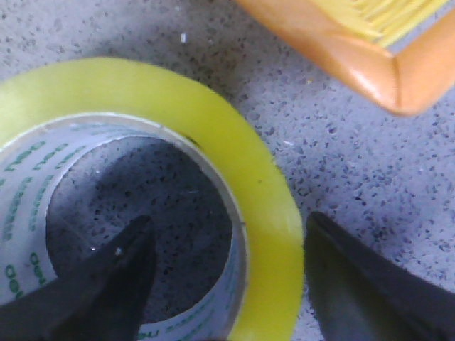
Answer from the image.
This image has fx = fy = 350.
**Left or right of the gripper: the yellow basket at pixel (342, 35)? Reply in plain English.**
With the gripper as reference, the yellow basket sits to the right.

**If I'm looking through this camera, how far away is the yellow basket? In metres, please. Reply in plain English.**
The depth at the yellow basket is 0.079 meters.

**Estimate the vertical offset, in the gripper frame, from the end-effector axis to the yellow basket. In metres, please. Reply in plain English.**
In the end effector frame, the vertical misalignment between the approach axis and the yellow basket is 0.069 meters up.

